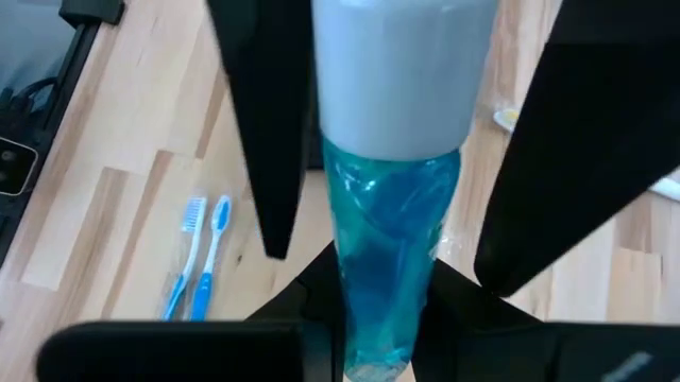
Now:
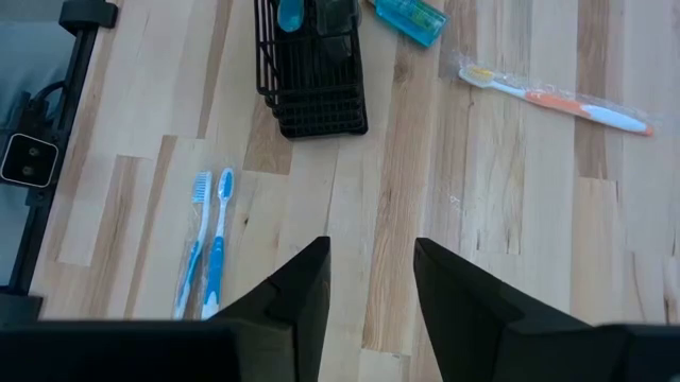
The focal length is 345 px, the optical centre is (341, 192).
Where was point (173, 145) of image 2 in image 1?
[168, 163]
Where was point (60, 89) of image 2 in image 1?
[50, 86]
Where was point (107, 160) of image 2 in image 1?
[93, 171]
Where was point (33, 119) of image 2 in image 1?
[13, 119]
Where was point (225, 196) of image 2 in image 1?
[219, 228]
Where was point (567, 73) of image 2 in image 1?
hidden
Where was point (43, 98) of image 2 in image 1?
[28, 95]
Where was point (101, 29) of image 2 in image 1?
[104, 25]
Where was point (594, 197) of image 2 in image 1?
[635, 274]
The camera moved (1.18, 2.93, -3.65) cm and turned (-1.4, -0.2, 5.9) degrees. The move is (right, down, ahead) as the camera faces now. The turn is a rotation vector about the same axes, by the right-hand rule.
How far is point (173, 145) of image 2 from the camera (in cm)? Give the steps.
Same point in image 1: (168, 163)
Lens distortion: small
Corrected for the turn = (168, 163) rotated by (1.4, 0.2, -5.9) degrees = (167, 172)
Shift in y = 172 - 145 = 27 px
Pixels from centre = 172 - 192 = -20 px
Depth = (focal length × move down - pixels from centre × move ahead) / shift = (345 × 2.93 - (-20) × (-3.65)) / 27 = (1010.85 - 73) / 27 = 937.85 / 27 = 34.7 cm
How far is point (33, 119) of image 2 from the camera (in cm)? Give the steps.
Same point in image 1: (13, 119)
Lens distortion: small
Corrected for the turn = (13, 119) rotated by (1.4, 0.2, -5.9) degrees = (8, 145)
Shift in y = 145 - 119 = 26 px
Pixels from centre = 145 - 192 = -47 px
Depth = (focal length × move down - pixels from centre × move ahead) / shift = (345 × 2.93 - (-47) × (-3.65)) / 26 = (1010.85 - 171.55) / 26 = 839.3 / 26 = 32.3 cm
